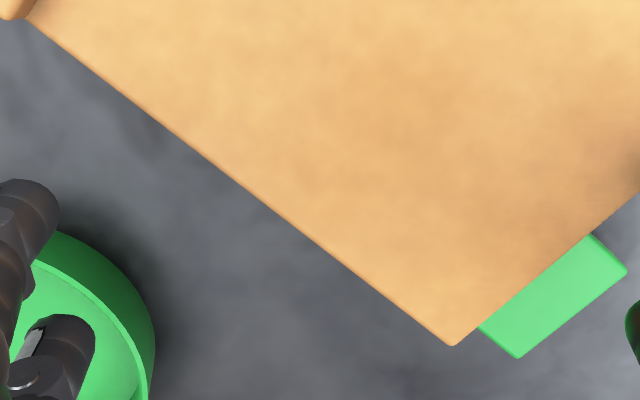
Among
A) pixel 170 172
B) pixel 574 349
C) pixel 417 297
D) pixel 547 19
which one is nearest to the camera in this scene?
pixel 547 19

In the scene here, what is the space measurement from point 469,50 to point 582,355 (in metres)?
0.165

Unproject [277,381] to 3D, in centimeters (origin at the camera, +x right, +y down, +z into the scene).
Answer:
(-1.8, 7.6, 23.8)

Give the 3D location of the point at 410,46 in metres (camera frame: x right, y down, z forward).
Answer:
(0.018, -0.031, 0.115)

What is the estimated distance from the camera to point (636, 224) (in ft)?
0.673

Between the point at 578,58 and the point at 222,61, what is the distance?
0.073 metres

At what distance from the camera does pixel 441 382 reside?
0.775ft

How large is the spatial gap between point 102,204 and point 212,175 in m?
0.043

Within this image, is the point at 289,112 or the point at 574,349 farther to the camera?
the point at 574,349

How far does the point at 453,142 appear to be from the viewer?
0.123 meters

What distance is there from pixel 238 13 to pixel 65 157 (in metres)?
0.116

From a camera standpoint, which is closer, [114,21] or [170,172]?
[114,21]

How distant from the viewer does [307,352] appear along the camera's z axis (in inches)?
9.13

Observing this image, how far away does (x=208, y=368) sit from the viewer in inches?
9.32

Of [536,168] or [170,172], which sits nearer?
[536,168]

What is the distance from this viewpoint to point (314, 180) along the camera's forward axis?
12.7 cm

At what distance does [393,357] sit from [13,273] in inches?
6.51

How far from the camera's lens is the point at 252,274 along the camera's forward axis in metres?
0.218

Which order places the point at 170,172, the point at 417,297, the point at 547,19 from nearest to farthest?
1. the point at 547,19
2. the point at 417,297
3. the point at 170,172

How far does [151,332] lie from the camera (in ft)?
0.729

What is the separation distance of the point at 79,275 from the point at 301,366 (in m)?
0.096

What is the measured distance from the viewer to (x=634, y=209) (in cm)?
20.3

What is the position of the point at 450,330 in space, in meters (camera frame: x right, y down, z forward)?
(0.033, 0.033, 0.143)
